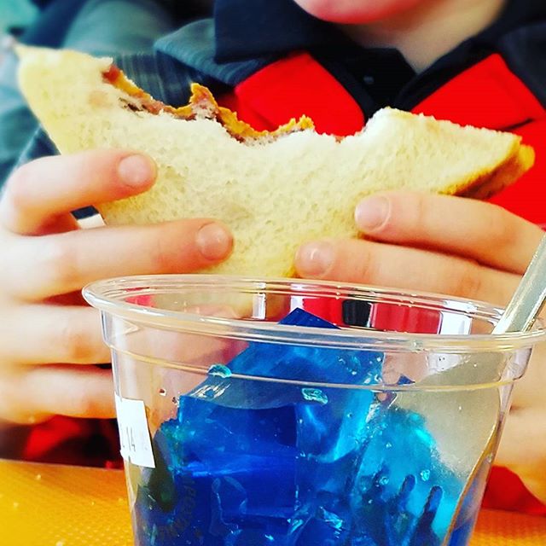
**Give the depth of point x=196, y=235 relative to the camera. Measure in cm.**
That's 28.4 cm.

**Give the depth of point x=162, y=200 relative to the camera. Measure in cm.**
That's 30.0 cm.

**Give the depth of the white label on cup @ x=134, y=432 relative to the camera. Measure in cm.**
That's 21.7 cm.

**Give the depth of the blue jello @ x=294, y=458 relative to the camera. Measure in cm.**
That's 20.2 cm.

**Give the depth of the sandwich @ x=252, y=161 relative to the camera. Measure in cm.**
That's 29.5 cm.

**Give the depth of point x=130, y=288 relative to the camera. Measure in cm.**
That's 23.1 cm.

